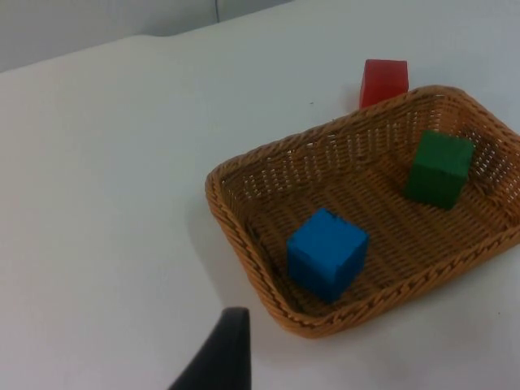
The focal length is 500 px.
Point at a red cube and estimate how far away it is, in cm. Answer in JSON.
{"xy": [385, 76], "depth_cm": 56.7}
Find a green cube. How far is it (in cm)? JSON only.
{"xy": [437, 178], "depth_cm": 46.2}
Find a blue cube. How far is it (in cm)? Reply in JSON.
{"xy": [327, 248], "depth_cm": 40.1}
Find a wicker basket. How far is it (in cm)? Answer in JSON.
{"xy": [347, 166], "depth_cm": 52.0}
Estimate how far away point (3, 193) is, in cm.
52.9
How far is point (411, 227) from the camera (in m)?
0.479
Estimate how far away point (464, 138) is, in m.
0.520
